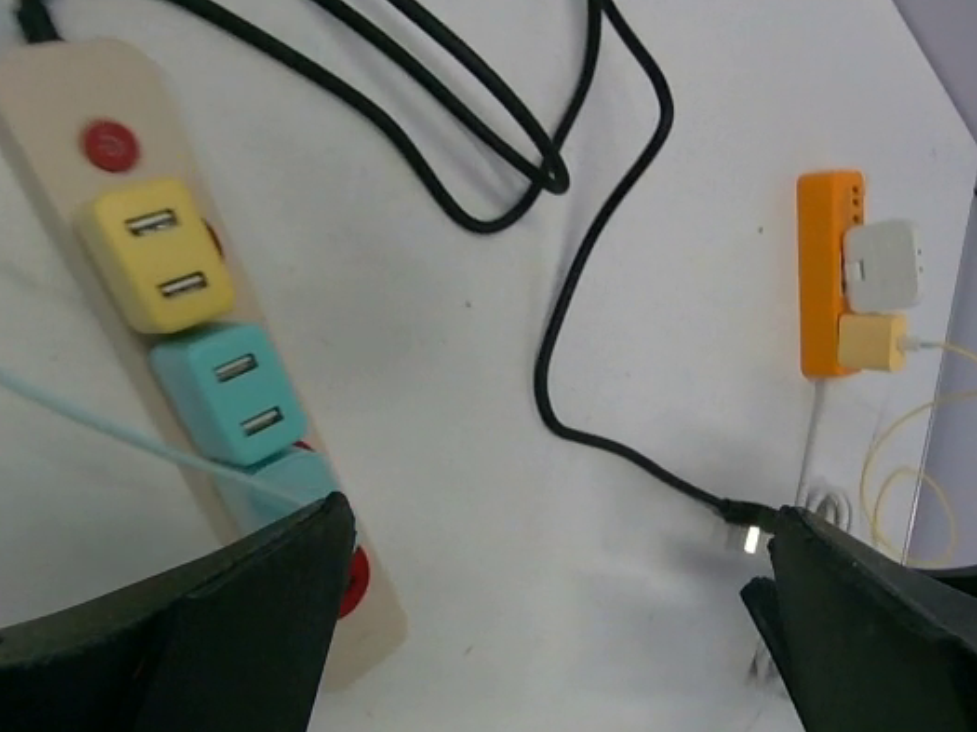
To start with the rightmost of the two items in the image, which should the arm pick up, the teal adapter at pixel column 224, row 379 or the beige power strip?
the teal adapter
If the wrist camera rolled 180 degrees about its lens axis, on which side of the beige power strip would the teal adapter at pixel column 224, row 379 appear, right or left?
left
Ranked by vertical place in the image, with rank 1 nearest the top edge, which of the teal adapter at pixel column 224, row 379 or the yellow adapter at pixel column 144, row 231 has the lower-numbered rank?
the yellow adapter
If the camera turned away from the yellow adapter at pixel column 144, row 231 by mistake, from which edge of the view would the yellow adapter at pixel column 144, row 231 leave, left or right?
left
